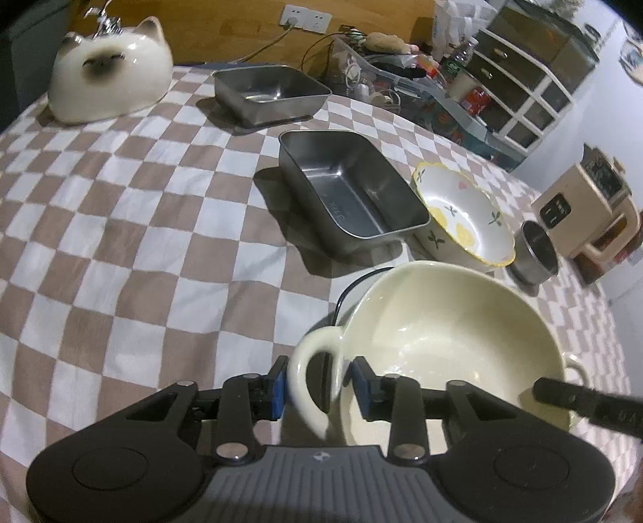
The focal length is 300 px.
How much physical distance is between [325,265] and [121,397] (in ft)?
0.585

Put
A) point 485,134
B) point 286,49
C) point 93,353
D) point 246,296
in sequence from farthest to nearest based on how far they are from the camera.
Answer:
1. point 286,49
2. point 485,134
3. point 246,296
4. point 93,353

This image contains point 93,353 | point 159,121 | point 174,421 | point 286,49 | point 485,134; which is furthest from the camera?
point 286,49

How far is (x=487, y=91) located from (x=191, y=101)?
0.809 m

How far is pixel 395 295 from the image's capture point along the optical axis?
191 mm

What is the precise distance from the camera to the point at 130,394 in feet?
0.484

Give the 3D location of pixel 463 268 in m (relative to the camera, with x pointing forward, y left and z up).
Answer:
(0.193, -0.100, 0.018)

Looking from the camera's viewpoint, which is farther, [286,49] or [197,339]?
[286,49]

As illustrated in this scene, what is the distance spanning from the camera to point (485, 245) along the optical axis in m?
0.329

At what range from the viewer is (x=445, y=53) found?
0.743m

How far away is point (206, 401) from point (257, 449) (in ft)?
0.121

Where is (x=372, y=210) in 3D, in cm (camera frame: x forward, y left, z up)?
(29.2, -5.3, 8.4)

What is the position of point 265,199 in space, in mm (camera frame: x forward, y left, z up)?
(257, 49, 85)

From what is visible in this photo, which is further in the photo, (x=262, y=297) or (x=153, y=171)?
(x=153, y=171)

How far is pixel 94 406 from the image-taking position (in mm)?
135

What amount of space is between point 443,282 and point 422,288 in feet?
0.054

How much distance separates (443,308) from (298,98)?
27.8 centimetres

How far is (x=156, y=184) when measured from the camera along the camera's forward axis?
22.6 cm

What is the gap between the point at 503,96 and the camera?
601mm

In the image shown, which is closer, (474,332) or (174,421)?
(174,421)

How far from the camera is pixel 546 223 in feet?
1.465

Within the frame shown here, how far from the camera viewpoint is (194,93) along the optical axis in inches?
12.36

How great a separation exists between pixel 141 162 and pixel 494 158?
3.110ft
